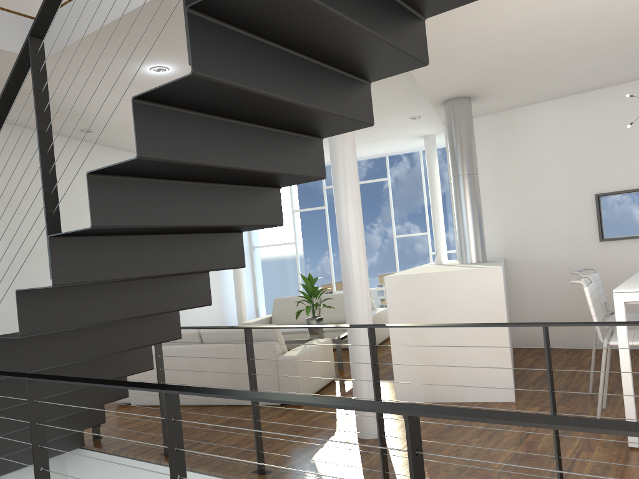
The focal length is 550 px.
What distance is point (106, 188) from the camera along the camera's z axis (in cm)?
171

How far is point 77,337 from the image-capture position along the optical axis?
2.37 metres

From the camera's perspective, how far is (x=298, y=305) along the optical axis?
6732mm

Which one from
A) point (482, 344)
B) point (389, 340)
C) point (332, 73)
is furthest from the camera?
point (389, 340)

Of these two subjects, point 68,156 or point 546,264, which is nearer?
point 546,264

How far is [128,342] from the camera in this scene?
2577mm

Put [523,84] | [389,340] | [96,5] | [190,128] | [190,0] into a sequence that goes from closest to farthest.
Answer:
[190,0], [190,128], [96,5], [523,84], [389,340]

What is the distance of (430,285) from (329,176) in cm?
509

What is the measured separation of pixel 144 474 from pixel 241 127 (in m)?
2.15

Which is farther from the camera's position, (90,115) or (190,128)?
(90,115)

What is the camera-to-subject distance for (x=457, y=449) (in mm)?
2731

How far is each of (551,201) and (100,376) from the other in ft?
13.1

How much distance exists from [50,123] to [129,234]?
464mm

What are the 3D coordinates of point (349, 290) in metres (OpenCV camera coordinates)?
(0.16, 0.20, 3.02)

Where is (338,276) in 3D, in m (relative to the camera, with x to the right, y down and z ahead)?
(0.29, 0.35, 8.43)

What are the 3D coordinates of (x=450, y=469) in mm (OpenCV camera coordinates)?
(590, 972, 2495)

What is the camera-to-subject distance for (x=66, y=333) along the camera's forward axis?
91.9 inches

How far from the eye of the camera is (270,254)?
8.79 meters

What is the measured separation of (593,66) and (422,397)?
2678mm

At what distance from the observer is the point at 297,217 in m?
8.63

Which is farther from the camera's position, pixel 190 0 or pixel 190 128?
pixel 190 128

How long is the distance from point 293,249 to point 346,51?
6924 millimetres

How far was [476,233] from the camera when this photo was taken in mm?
4480
